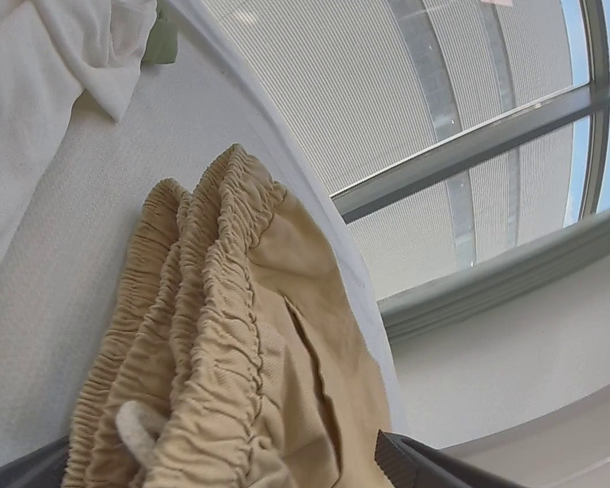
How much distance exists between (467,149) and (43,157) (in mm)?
1565

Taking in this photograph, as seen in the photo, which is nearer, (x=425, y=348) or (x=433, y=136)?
(x=433, y=136)

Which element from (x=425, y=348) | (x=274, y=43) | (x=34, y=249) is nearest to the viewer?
(x=34, y=249)

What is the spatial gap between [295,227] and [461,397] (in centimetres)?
205.9

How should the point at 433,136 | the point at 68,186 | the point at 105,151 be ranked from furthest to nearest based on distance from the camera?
the point at 433,136
the point at 105,151
the point at 68,186

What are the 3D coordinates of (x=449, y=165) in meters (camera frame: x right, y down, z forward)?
(0.658, -0.359, 1.337)

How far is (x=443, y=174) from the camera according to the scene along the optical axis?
1362 millimetres

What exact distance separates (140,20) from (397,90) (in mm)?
1292

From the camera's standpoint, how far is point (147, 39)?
169 mm

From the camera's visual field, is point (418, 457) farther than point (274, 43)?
No

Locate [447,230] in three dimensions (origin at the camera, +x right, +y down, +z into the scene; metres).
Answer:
(0.767, -0.085, 1.611)

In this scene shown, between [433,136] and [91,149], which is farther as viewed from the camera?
[433,136]

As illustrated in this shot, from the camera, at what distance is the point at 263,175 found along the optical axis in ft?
0.410

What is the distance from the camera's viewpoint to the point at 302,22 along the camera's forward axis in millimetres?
994

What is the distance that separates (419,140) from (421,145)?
2.5cm

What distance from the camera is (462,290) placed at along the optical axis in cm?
174.0

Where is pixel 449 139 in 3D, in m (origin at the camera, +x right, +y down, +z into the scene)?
(0.695, -0.498, 1.399)

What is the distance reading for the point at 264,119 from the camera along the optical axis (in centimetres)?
52.3

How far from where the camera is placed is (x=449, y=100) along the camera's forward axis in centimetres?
127.6

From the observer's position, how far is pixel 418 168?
4.567ft

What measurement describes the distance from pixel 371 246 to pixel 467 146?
26.23 inches

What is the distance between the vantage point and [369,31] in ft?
3.458

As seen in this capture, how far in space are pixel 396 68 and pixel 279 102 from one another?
49.4cm
